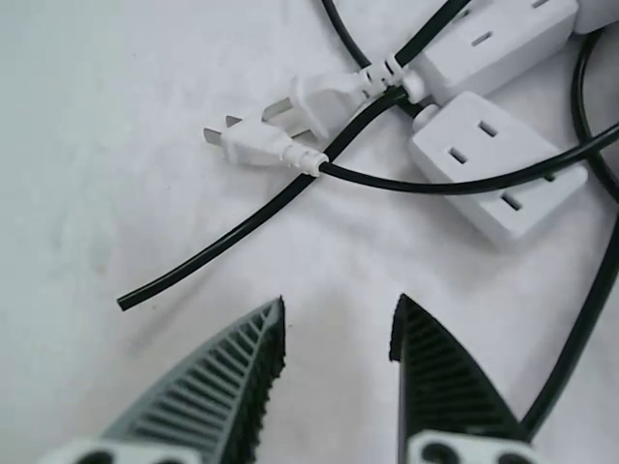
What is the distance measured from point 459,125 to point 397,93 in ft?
0.080

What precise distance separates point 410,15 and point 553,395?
12.7 centimetres

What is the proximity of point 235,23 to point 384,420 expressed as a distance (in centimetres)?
15.3

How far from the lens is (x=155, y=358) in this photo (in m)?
0.160

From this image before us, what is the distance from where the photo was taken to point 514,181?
0.384ft

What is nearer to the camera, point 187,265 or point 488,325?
point 488,325

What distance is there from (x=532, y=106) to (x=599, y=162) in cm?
2.6

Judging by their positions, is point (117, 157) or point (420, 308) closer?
point (420, 308)

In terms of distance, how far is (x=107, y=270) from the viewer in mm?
172

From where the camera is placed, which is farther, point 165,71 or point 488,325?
point 165,71

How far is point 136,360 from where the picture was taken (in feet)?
0.533

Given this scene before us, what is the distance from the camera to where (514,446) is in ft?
0.255

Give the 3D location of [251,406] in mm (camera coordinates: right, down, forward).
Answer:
(-10, 38, 95)

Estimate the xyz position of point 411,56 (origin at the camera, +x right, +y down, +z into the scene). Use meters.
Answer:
(0.034, -0.053, 0.136)

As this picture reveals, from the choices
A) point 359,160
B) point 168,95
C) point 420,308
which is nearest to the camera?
point 420,308

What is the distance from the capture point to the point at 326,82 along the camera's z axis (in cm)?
14.3

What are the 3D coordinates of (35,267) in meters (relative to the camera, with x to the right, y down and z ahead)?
(-0.109, 0.017, 0.181)

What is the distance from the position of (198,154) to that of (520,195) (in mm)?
113

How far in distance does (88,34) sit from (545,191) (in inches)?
7.48

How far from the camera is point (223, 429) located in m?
0.083

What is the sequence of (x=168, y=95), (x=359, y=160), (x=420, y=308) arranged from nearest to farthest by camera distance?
(x=420, y=308)
(x=359, y=160)
(x=168, y=95)

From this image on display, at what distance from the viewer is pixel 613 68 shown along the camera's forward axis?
13.3 centimetres

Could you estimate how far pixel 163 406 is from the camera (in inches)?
3.52
